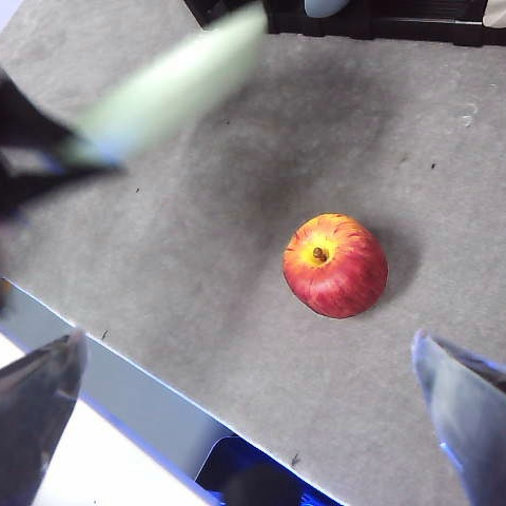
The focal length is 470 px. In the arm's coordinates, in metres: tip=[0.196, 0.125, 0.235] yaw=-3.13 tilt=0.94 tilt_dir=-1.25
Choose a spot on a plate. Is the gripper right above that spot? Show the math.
Plate: at (171, 83)
Going straight down, the gripper lands at: (380, 445)
Error right in the picture ≈ -0.069 m
Error up in the picture ≈ 0.174 m
Picture right, in the arm's axes = (cos(yaw), sin(yaw)) = (cos(-3.13), sin(-3.13)) = (-1.000, -0.012)
Picture up, in the arm's axes = (-sin(yaw), cos(yaw)) = (0.012, -1.000)
Move = error right × picture right + error up × picture up = -0.069 × (-1.000, -0.012) + 0.174 × (0.012, -1.000) = (0.071, -0.173) m
New position = tip + move = (0.196, 0.125) + (0.071, -0.173) = (0.267, -0.048) m
Length of the move = √(0.071² + (-0.173)²) = 0.187 m
Lined up (within 0.02 m)? 0.187 ≥ 0.02, so no
